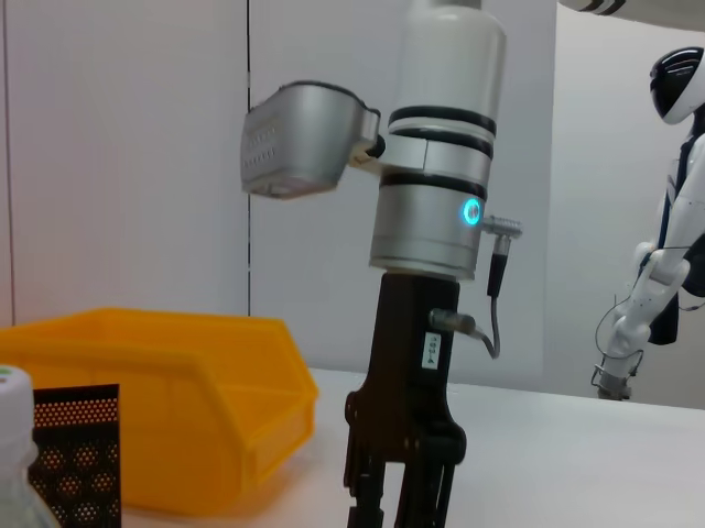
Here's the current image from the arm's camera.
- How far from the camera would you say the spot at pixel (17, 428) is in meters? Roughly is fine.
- 0.14 m
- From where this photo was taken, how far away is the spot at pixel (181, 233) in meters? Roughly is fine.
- 0.80 m
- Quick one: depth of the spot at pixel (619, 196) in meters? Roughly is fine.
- 2.22 m
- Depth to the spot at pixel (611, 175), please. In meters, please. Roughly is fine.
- 2.22 m
